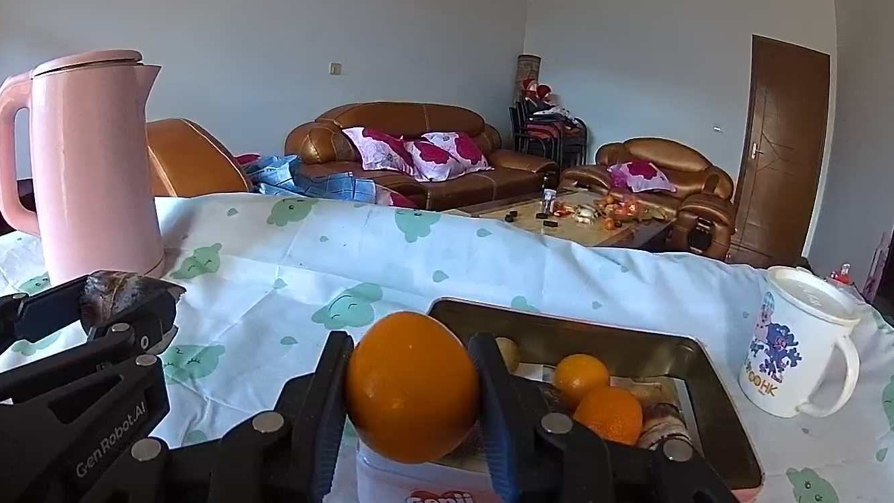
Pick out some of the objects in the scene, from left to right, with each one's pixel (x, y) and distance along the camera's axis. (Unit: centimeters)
1. brown leather sofa: [322, 148]; 254.7 cm
2. pink floral pillow: [378, 150]; 249.2 cm
3. pink floral pillow: [383, 196]; 168.0 cm
4. pink floral pillow: [432, 162]; 273.5 cm
5. pink floral pillow: [461, 146]; 313.5 cm
6. pink floral pillow: [636, 176]; 305.9 cm
7. wooden coffee table: [651, 235]; 178.5 cm
8. brown leather sofa: [702, 205]; 262.3 cm

